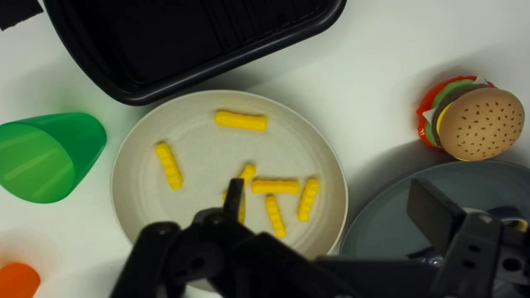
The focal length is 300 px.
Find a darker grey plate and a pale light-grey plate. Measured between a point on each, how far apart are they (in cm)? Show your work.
Darker grey plate: pixel (385, 227), depth ~ 36.1 cm
Pale light-grey plate: pixel (198, 152), depth ~ 33.7 cm
Offset in the image plane ~ 23.4 cm
Depth offset = 36.1 - 33.7 = 2.4 cm
Total distance = sqrt(offset in the image plane**2 + depth offset**2) = sqrt(23.4**2 + 2.4**2) = 23.5 cm
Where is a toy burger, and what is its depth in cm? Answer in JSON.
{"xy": [480, 123], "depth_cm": 25.1}
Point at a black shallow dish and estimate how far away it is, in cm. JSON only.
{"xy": [186, 41], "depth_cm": 29.3}
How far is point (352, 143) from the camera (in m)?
0.331
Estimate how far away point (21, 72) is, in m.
0.311
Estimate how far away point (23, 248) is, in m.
0.399
